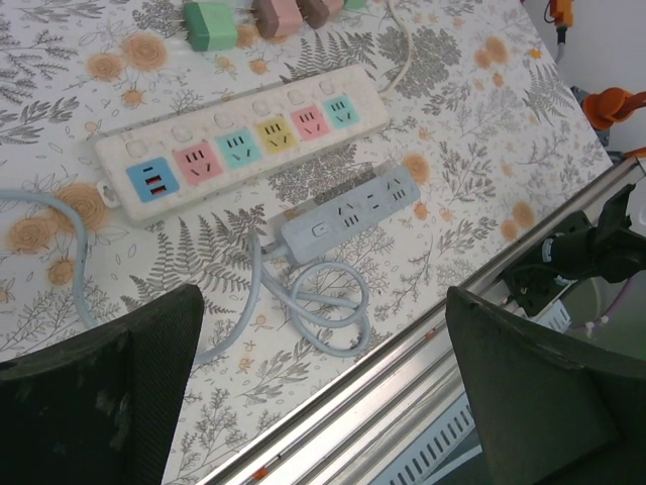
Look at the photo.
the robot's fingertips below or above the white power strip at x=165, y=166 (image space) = below
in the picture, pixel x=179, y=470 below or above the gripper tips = below
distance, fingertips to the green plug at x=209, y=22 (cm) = 36.6
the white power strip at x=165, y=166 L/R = left
